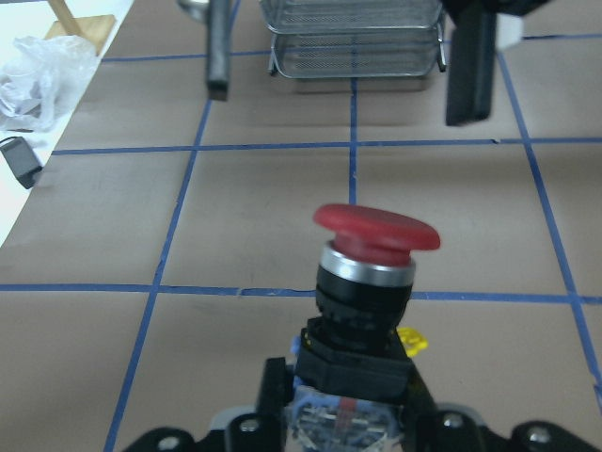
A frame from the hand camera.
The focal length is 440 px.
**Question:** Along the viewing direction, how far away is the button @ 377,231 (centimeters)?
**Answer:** approximately 12.3 cm

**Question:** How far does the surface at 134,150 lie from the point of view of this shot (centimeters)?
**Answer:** approximately 67.7 cm

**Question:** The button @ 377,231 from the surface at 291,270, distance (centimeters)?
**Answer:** approximately 40.8 cm

